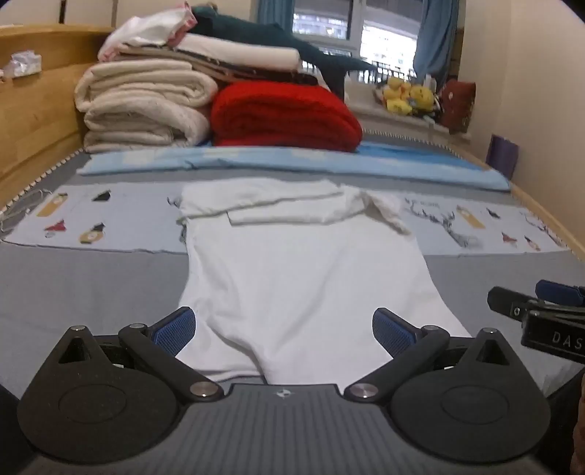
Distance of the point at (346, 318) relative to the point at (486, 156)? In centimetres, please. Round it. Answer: 167
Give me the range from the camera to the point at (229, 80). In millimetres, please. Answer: 836
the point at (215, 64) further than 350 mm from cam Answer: yes
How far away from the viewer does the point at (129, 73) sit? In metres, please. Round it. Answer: 0.74
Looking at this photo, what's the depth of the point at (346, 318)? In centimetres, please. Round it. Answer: 37
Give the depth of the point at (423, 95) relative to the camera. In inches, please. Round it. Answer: 54
